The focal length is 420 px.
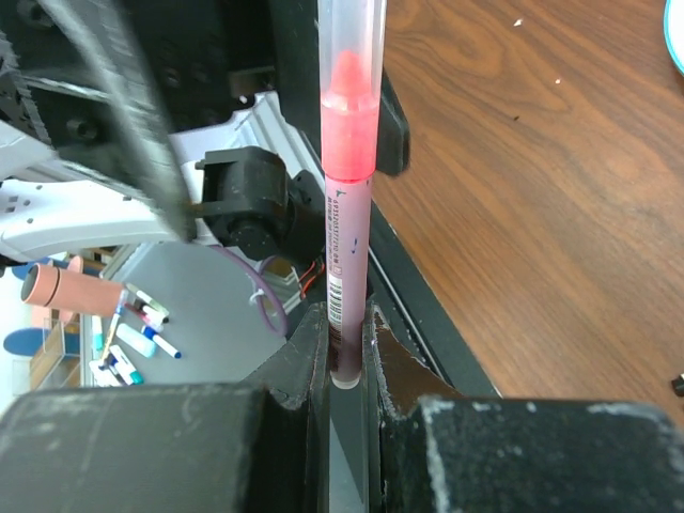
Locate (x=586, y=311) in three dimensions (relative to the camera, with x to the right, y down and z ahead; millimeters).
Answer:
(166, 34, 294)

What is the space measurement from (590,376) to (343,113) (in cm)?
27.7

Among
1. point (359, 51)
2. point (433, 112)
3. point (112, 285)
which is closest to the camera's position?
point (359, 51)

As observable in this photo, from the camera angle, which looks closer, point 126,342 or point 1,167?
point 1,167

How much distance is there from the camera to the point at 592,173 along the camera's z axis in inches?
12.53

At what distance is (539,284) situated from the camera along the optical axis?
31.9cm

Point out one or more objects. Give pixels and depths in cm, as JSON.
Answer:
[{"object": "pen", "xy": [344, 267], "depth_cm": 11.0}]

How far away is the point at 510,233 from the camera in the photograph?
0.345 m

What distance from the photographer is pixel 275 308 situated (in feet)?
1.563

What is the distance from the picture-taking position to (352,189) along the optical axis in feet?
0.315

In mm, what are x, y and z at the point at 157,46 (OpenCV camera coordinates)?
(-60, -67, 129)

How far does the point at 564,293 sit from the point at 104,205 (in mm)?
378

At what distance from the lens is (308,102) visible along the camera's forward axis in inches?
5.25

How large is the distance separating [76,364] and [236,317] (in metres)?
1.942

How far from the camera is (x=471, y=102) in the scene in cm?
40.5

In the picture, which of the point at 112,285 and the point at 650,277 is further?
the point at 112,285

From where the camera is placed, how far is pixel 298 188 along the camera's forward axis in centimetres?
50.7
